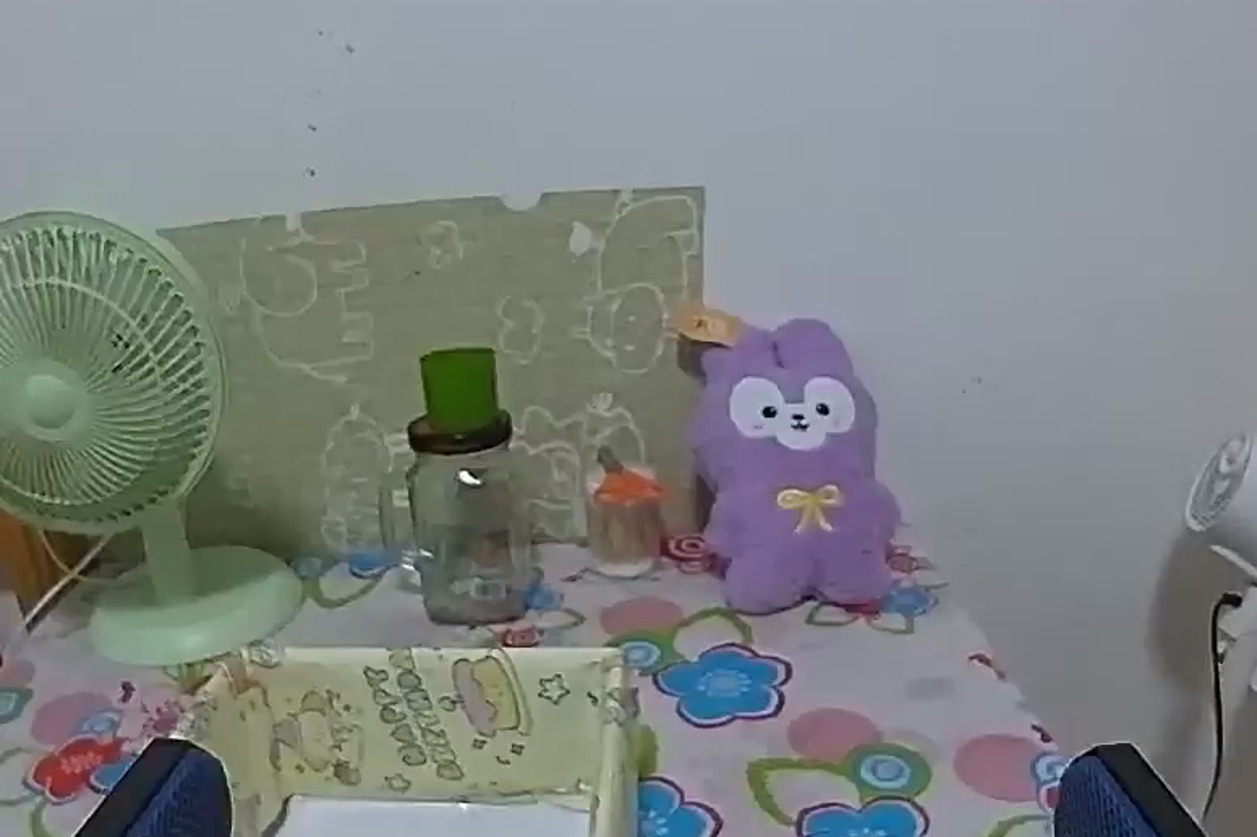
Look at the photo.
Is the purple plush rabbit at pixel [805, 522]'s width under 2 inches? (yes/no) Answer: No.
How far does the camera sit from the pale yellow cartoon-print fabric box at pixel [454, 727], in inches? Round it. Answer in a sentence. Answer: The pale yellow cartoon-print fabric box at pixel [454, 727] lies at roughly 18 inches from the camera.
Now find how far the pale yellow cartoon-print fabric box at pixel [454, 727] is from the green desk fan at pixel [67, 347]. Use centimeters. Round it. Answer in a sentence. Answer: In the real scene, the green desk fan at pixel [67, 347] and the pale yellow cartoon-print fabric box at pixel [454, 727] are separated by 33 centimeters, point to point.
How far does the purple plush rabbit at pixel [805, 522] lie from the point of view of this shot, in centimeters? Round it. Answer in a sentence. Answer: From the viewpoint of this photo, the purple plush rabbit at pixel [805, 522] is 68 centimeters away.
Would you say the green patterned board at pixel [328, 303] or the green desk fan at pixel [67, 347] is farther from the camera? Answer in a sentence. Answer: Of the green patterned board at pixel [328, 303] and the green desk fan at pixel [67, 347], the more remote from the camera is the green patterned board.
